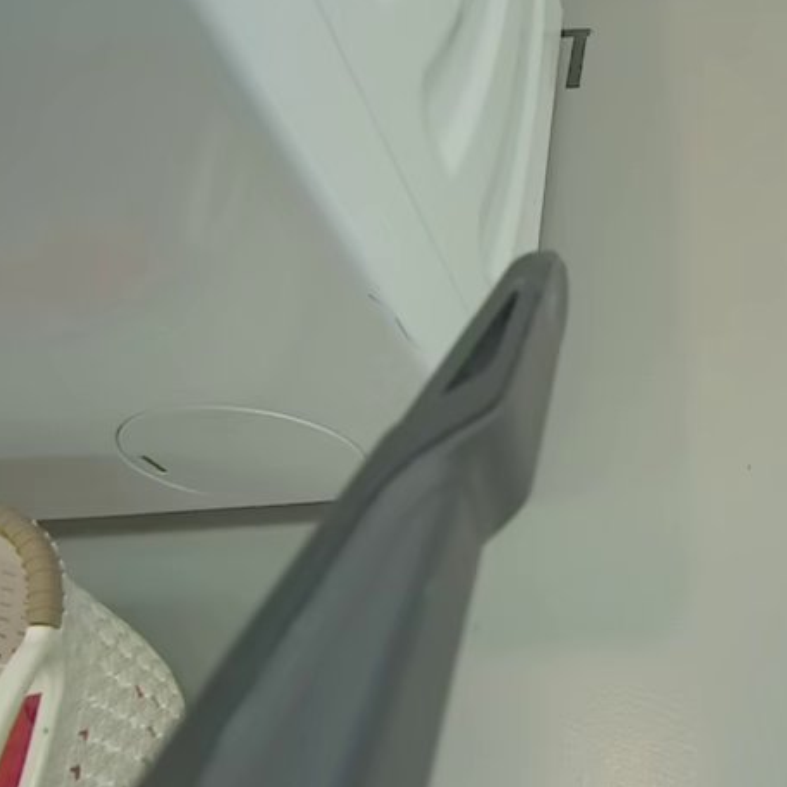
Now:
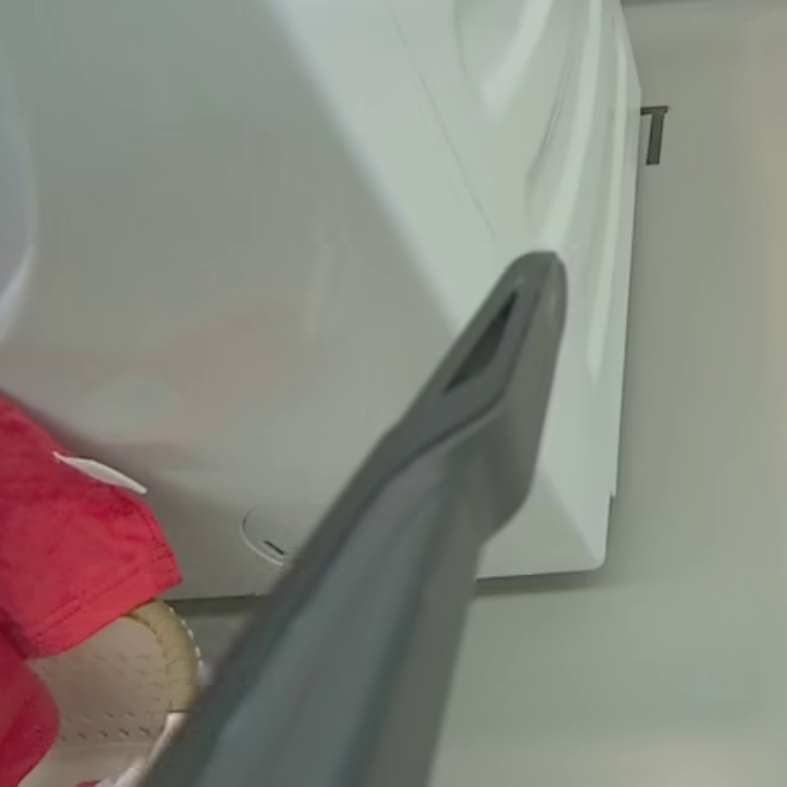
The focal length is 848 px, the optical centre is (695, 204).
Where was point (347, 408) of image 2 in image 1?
[217, 317]
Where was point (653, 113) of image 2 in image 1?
[574, 35]
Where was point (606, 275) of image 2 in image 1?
[515, 198]
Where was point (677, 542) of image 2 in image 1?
[580, 466]
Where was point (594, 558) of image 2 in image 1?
hidden
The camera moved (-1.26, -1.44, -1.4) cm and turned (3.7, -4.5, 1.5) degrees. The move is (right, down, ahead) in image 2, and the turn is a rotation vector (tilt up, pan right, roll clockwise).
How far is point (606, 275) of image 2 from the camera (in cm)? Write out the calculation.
In image 1: (515, 198)
Lens distortion: small
Without the rotation = (515, 198) rotated by (-3.7, 4.5, -1.5) degrees = (584, 256)
Shift in x = 584 - 606 = -22 px
Pixels from centre = 584 - 695 = -111 px
Depth = (focal length * move right - pixels from centre * move ahead) / shift = (848 * (-1.26) - (-111) * (-1.4)) / (-22) = (-1068.48 - 155.4) / (-22) = -1223.88 / (-22) = 55.6 cm
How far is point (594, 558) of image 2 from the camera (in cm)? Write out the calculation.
In image 1: hidden, so can't triangulate
Depth by eye ≈ 44.8 cm
